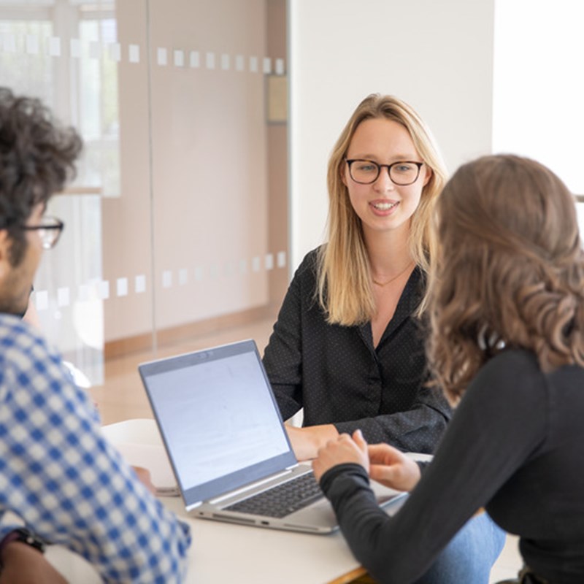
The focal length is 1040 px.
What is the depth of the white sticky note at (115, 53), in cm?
399.2
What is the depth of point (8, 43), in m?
3.58
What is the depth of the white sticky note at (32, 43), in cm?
366.2
